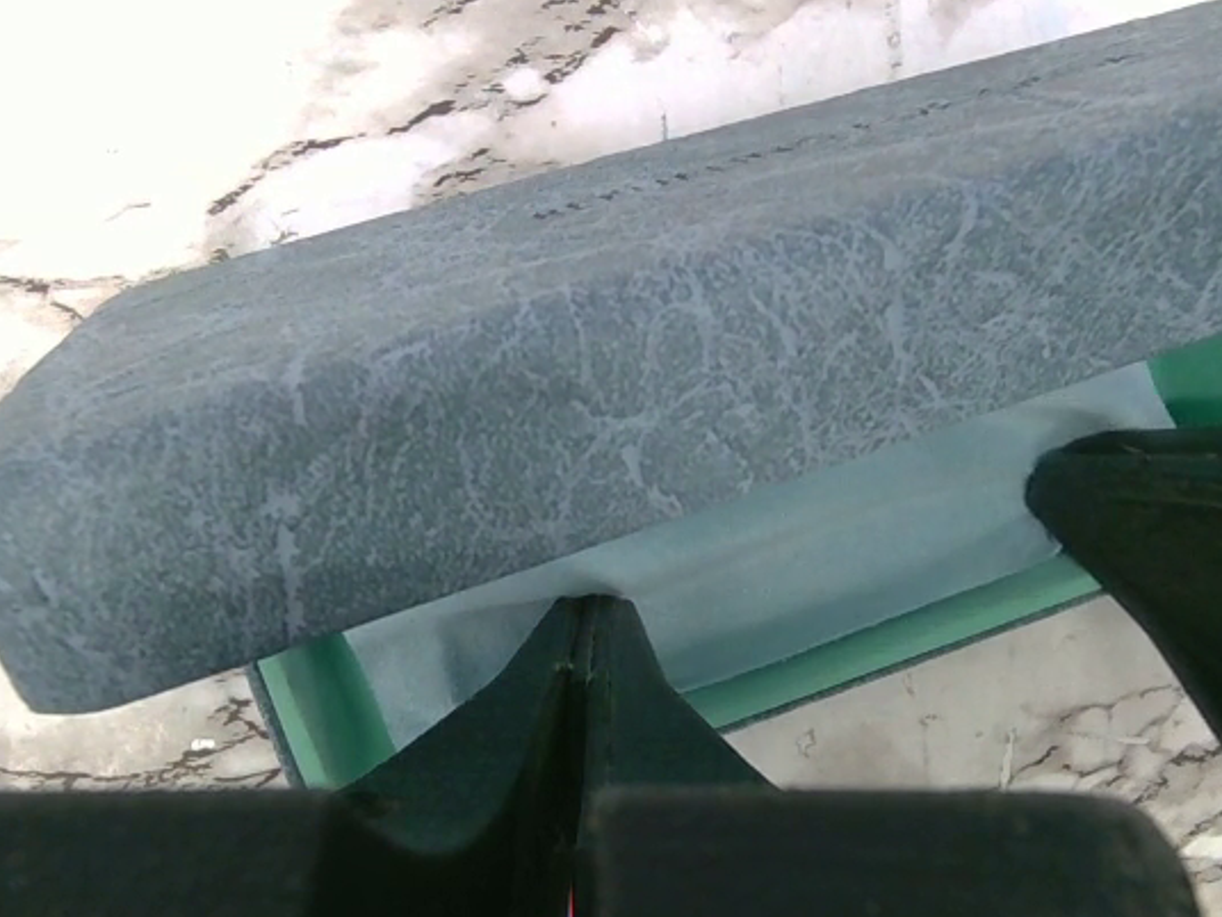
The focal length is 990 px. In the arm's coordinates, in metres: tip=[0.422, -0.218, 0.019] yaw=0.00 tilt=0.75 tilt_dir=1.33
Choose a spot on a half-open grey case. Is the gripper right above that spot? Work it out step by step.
Half-open grey case: pixel (685, 327)
Going straight down, the gripper lands at: (578, 610)
Offset right in the picture ~ -0.008 m, after correcting for the viewing angle (in raw pixels, the point is right of the landing spot)
Offset up in the picture ~ 0.043 m
Picture right, in the arm's axes = (cos(yaw), sin(yaw)) = (cos(0.00), sin(0.00)) = (1.000, 0.000)
Picture up, in the arm's axes = (-sin(yaw), cos(yaw)) = (0.000, 1.000)
Move = offset right * picture right + offset up * picture up = -0.008 * (1.000, 0.000) + 0.043 * (0.000, 1.000) = (-0.008, 0.043) m
New position = tip + move = (0.422, -0.218) + (-0.008, 0.043) = (0.414, -0.175) m
Length of the move = sqrt((-0.008)**2 + 0.043**2) = 0.044 m
Lined up (within 0.02 m)? 0.044 >= 0.02, so no
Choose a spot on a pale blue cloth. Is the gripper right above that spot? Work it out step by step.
Pale blue cloth: pixel (844, 544)
Going straight down, the gripper lands at: (578, 610)
Offset right in the picture ~ 0.043 m
Offset up in the picture ~ 0.010 m
Picture right, in the arm's axes = (cos(yaw), sin(yaw)) = (cos(0.00), sin(0.00)) = (1.000, 0.000)
Picture up, in the arm's axes = (-sin(yaw), cos(yaw)) = (0.000, 1.000)
Move = offset right * picture right + offset up * picture up = 0.043 * (1.000, 0.000) + 0.010 * (0.000, 1.000) = (0.043, 0.010) m
New position = tip + move = (0.422, -0.218) + (0.043, 0.010) = (0.465, -0.208) m
Length of the move = sqrt(0.043**2 + 0.010**2) = 0.044 m
Lined up (within 0.02 m)? 0.044 >= 0.02, so no
